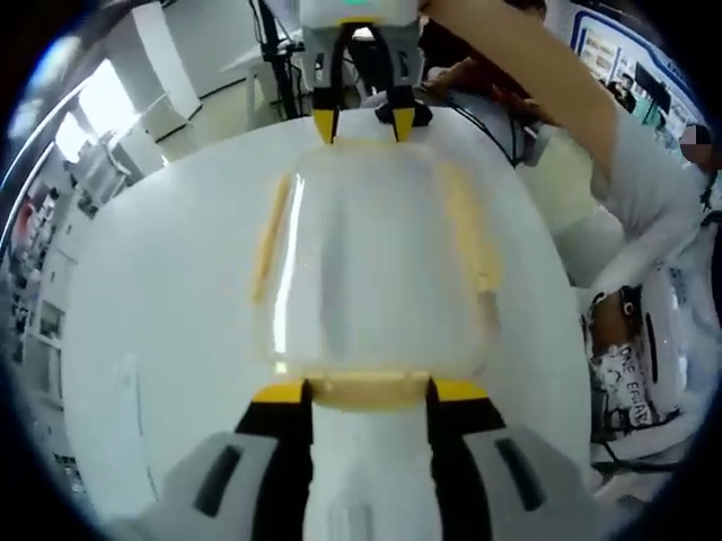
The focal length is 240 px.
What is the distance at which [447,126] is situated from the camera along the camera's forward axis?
331 millimetres

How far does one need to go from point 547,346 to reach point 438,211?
187 mm

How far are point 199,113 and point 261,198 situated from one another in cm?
383.9

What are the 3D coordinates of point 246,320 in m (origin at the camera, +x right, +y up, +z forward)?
(-0.118, -0.051, 0.213)

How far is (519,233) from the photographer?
23.4 cm

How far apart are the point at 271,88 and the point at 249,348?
238.6 centimetres

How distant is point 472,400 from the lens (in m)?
0.08

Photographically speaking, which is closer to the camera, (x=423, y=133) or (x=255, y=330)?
(x=255, y=330)

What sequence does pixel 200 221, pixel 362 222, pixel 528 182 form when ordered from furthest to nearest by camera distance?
pixel 528 182 → pixel 200 221 → pixel 362 222

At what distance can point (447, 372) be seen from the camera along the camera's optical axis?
17.1 cm

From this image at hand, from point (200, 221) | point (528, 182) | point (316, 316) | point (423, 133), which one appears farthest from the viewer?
point (528, 182)

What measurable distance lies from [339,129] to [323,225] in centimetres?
20.6

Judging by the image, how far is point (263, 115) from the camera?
172.2 cm

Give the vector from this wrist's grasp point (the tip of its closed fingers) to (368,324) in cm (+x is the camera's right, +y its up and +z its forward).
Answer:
(0.5, 0.6, 6.8)

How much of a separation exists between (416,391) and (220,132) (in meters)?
2.67

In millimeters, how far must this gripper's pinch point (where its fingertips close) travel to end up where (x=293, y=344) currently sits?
90

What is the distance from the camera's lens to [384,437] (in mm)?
161

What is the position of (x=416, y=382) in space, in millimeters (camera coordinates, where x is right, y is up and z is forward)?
(25, -54, 104)

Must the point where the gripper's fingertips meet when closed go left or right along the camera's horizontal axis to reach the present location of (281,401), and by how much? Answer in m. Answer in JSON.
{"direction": "left", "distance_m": 0.032}

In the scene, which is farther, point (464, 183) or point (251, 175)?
point (251, 175)

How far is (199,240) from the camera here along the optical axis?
0.26 meters

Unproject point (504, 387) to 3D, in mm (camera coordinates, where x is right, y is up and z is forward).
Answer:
(126, -106, 168)

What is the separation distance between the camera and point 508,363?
17.7cm

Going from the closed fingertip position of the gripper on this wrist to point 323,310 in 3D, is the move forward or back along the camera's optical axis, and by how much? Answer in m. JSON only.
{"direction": "forward", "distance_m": 0.075}

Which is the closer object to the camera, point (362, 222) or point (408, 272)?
point (408, 272)

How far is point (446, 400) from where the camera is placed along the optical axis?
82 millimetres

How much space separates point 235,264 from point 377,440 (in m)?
0.23
